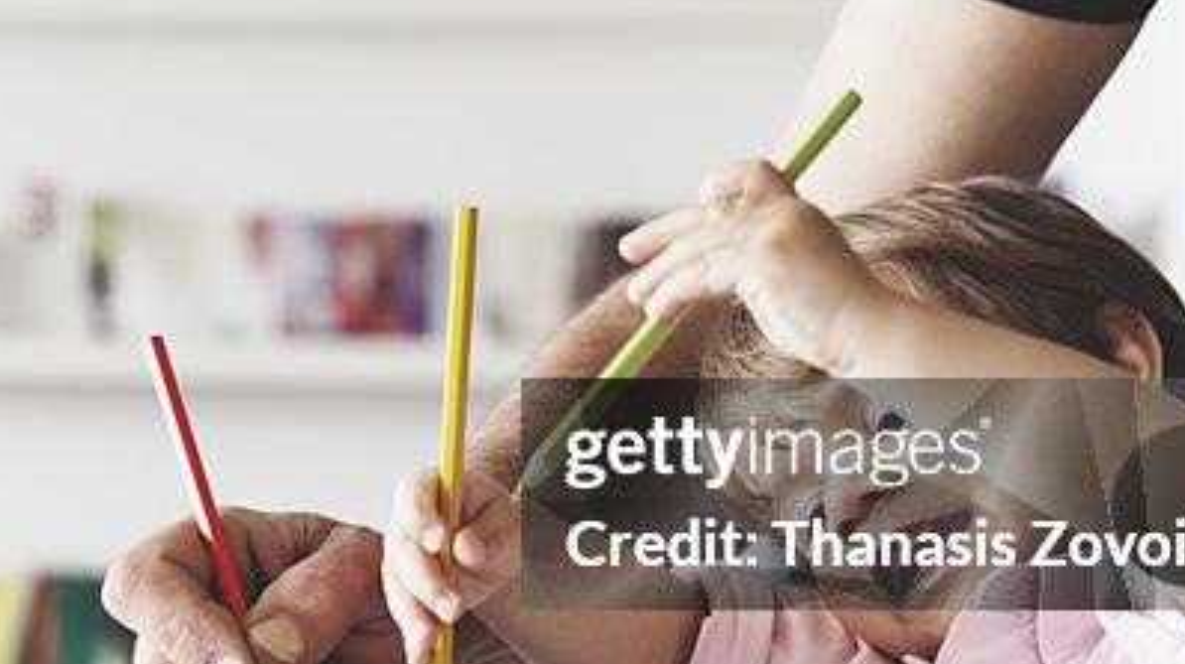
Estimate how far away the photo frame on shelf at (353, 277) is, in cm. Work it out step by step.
Opposite edges: (241, 243), (442, 243)
True span ≈ 27.2 cm
Span in pixels = 442 - 241 = 201 px
Focal length ≈ 2790 px
Distance = focal length × true span / span in pixels = 2790 × 27.2 / 201 = 377.6 cm
